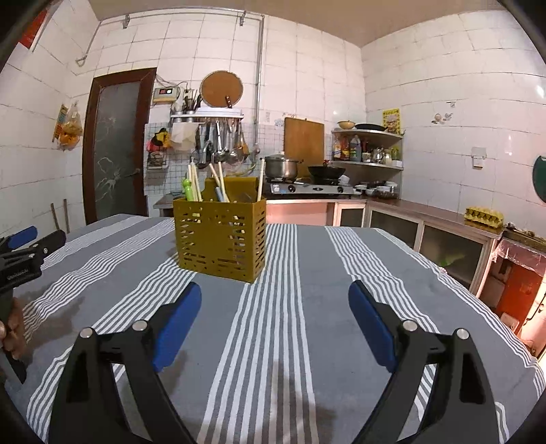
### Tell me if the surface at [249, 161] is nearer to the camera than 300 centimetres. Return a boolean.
True

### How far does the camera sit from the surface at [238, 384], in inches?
Approximately 6 inches.

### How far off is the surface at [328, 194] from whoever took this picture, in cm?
Approximately 156 centimetres.

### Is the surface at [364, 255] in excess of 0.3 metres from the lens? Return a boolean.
True

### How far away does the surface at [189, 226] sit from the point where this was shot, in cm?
Approximately 34 centimetres.

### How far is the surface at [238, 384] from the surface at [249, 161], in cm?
Approximately 175 centimetres.

